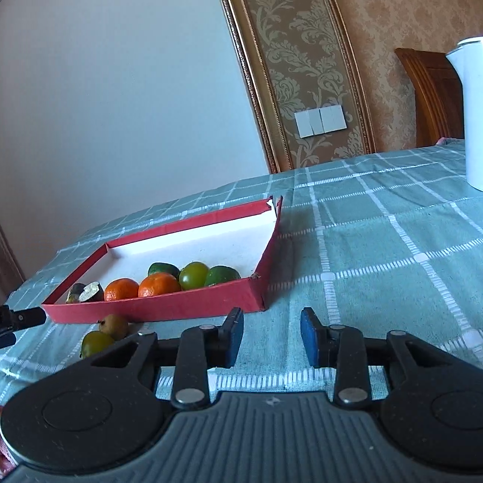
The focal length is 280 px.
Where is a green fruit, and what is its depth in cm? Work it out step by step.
Pixel: (220, 274)
Edge pixels: (206, 277), (236, 270)
Apparent size = √((236 - 206)² + (277 - 270)²) = 31 px
Actual size ≈ 2.8 cm
Depth = focal length × actual size / apparent size = 280 × 2.8 / 31 = 25.3 cm
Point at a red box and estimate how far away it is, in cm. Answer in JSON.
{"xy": [236, 237], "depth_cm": 37.4}
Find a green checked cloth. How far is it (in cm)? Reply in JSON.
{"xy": [387, 242], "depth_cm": 27.4}
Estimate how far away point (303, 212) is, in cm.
40.3
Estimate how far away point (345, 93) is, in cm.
84.5
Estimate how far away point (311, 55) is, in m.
0.775
